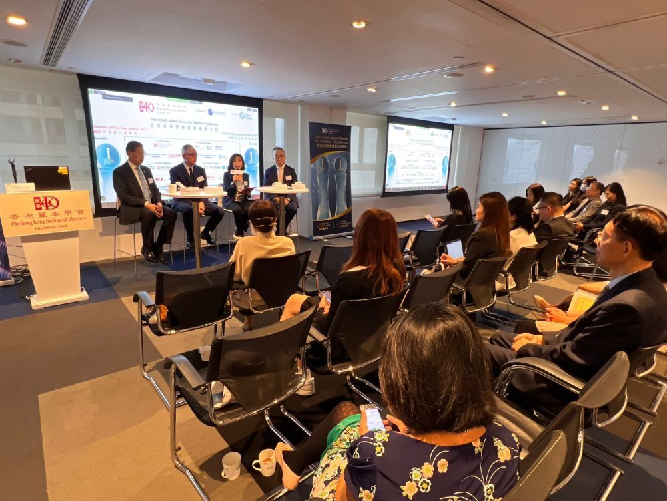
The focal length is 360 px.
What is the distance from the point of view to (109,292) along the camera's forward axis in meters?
3.97

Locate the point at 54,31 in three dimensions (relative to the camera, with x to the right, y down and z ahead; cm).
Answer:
(-221, -173, 288)

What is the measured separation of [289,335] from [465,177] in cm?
1022

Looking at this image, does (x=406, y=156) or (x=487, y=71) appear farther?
(x=406, y=156)

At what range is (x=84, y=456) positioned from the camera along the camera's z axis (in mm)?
1849

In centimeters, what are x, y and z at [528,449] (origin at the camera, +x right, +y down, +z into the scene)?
(57, 58, 107)

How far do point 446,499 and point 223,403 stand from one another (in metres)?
1.09

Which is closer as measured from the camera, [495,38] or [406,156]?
[495,38]

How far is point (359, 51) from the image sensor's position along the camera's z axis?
3.20m

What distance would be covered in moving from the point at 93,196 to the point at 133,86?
154 centimetres

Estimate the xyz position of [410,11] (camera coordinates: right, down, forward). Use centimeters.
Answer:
(48, -150, 228)

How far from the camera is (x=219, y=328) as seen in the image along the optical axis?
3227 mm

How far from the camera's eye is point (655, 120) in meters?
7.46

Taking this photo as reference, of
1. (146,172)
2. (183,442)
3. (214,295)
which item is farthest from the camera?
(146,172)

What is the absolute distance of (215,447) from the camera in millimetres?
1947

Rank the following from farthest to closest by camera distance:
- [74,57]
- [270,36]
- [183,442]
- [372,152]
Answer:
[372,152]
[74,57]
[270,36]
[183,442]

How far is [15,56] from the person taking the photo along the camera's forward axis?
365 cm

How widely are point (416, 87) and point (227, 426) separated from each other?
14.6ft

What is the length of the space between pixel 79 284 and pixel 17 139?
212cm

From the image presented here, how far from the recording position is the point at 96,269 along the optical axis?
4738 millimetres

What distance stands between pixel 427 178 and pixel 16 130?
7913mm

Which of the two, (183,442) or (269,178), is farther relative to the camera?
(269,178)

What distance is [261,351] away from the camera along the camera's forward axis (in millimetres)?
1481
